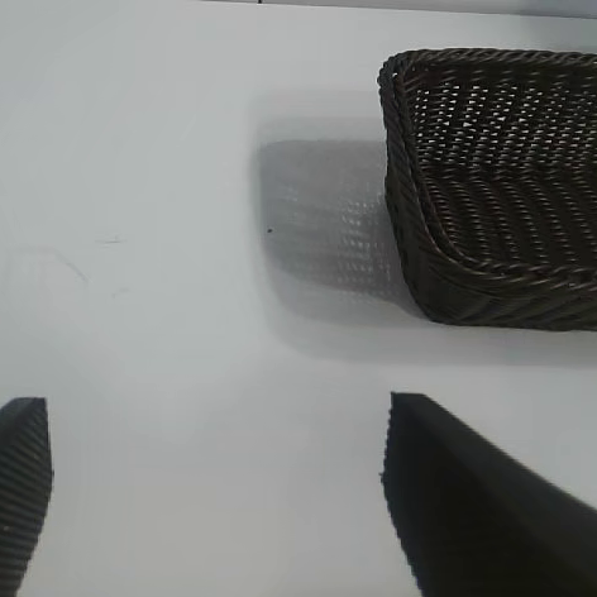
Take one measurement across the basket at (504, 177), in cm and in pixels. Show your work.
Real size ≈ 18.6 cm
Opposite edges: (500, 51), (500, 325)
Size in pixels = 325 - 51 = 274 px
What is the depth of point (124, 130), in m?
0.53
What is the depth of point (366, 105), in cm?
57.4
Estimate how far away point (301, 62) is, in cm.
60.6
